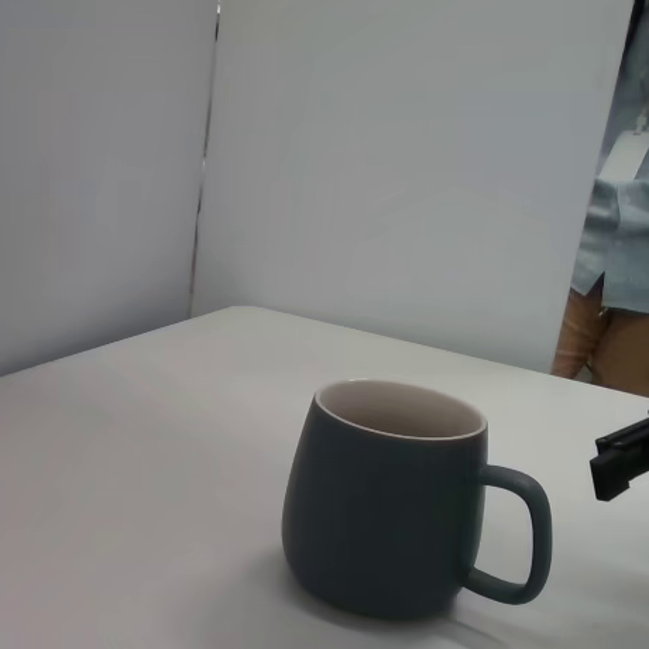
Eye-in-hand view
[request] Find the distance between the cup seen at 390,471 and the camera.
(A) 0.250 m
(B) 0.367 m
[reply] (B) 0.367 m
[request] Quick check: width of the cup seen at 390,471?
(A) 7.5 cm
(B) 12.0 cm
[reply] (B) 12.0 cm
